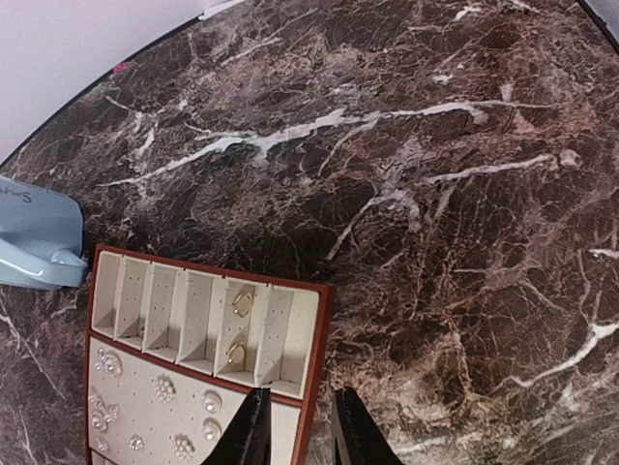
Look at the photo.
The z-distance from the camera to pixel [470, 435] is 14.0 cm.
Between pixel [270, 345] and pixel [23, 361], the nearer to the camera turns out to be pixel [270, 345].
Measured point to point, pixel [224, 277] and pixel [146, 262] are 5.4 cm apart.
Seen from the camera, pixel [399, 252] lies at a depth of 16.8 cm.
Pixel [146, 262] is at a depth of 18.1 cm.
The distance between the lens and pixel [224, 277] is 16.6 cm.
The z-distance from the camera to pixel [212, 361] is 16.9 cm.
